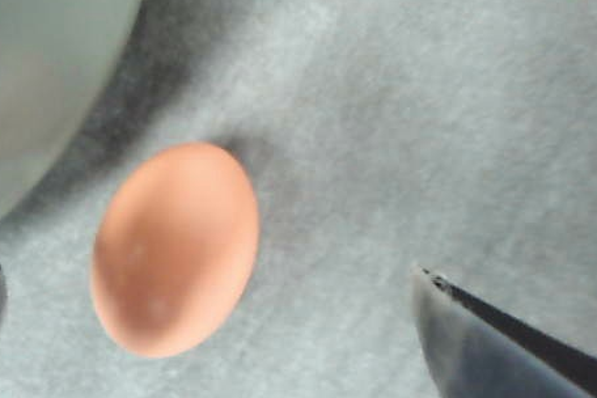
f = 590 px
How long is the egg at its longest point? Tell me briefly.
0.059 metres or so.
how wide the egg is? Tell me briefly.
About 0.042 metres, judging by the image.
